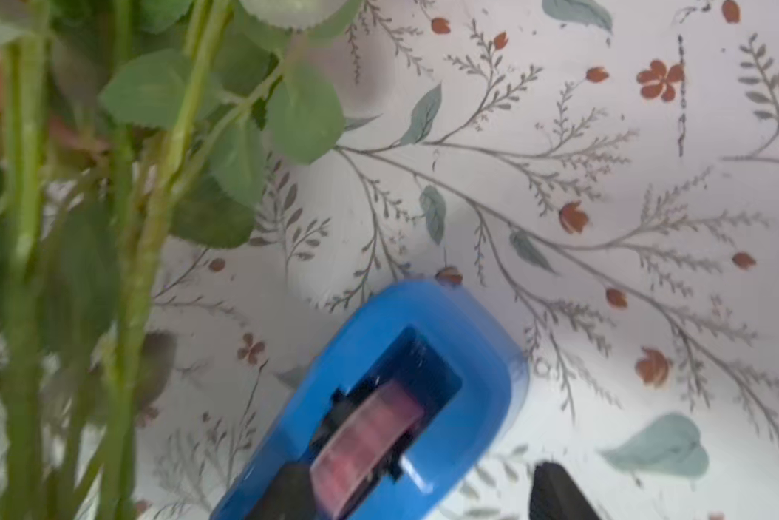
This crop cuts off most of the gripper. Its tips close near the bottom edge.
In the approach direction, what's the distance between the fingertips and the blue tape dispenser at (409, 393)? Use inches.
1.8 in
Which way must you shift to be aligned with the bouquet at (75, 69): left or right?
left
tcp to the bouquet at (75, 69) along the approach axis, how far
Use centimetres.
7.0 cm
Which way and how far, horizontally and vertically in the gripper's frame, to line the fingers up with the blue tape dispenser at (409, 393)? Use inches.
0.2 in left, 0.9 in down
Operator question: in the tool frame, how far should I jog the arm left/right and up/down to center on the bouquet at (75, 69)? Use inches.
3.7 in left, 2.4 in up
